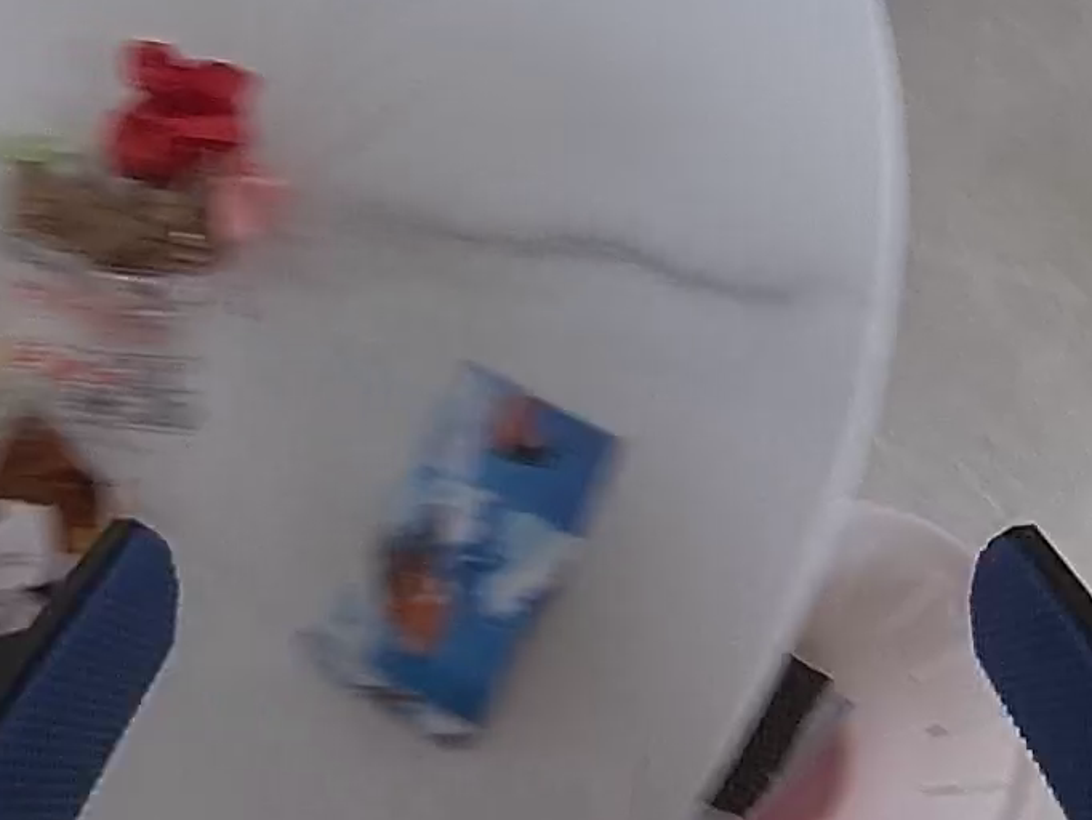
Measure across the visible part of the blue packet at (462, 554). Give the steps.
True size ≈ 4.8 cm
Edges: (392, 518), (549, 599)
Apparent size = √((549 - 392)² + (599 - 518)²) = 177 px
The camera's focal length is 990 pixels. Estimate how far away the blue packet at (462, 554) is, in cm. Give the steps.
Depth = focal length · true size / apparent size = 990 · 4.8 / 177 = 26.8 cm
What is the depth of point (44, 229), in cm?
28.7
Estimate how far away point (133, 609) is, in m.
0.098
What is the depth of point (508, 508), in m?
0.258
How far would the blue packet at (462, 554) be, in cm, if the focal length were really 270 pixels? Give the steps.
Depth = focal length · true size / apparent size = 270 · 4.8 / 177 = 7.3 cm
